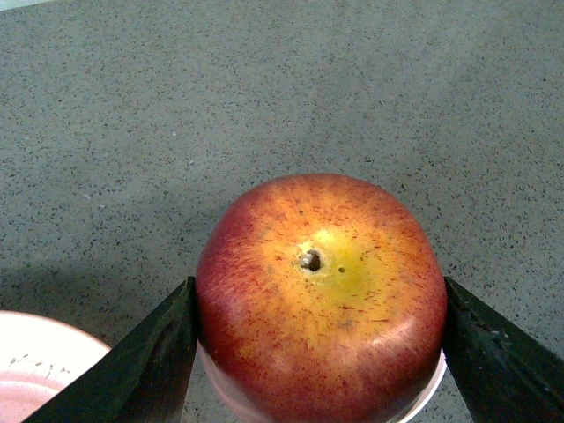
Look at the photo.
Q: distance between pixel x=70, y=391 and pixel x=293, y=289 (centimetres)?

Around 4.7 centimetres.

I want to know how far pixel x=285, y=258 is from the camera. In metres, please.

Around 0.085 metres.

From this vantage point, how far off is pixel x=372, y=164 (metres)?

Around 0.268 metres.

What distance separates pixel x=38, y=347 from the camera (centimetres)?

Around 17.0 centimetres.

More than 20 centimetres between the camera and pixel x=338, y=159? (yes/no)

Yes.

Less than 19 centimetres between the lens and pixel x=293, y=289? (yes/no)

Yes.

